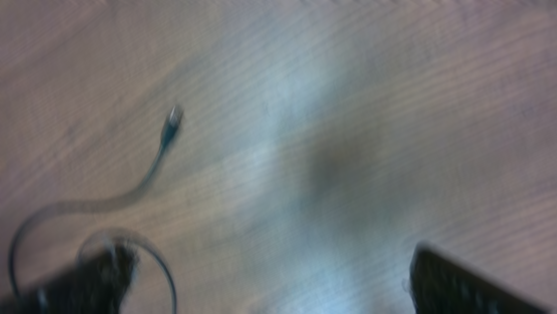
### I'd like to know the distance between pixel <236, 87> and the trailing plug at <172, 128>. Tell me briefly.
Straight-line distance, pixel <236, 87> to the trailing plug at <172, 128>: 87 millimetres.

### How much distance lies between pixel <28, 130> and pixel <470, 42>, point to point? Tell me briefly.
The distance separating pixel <28, 130> and pixel <470, 42> is roughly 510 millimetres.

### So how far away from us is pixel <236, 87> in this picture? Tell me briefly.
Measured from the camera, pixel <236, 87> is 309 millimetres away.

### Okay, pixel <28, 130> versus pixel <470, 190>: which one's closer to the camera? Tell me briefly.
Out of pixel <28, 130> and pixel <470, 190>, closest to the camera is pixel <470, 190>.

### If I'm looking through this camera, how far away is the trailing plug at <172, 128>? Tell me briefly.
The trailing plug at <172, 128> lies at roughly 321 millimetres from the camera.

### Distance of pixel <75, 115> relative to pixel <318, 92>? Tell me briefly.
A string stretched from pixel <318, 92> to pixel <75, 115> would measure 289 millimetres.

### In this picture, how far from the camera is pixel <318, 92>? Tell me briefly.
Relative to the camera, pixel <318, 92> sits at a depth of 300 millimetres.

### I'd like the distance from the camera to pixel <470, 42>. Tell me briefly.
Relative to the camera, pixel <470, 42> sits at a depth of 278 millimetres.

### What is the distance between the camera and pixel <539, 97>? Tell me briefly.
In camera coordinates, pixel <539, 97> has a depth of 277 millimetres.

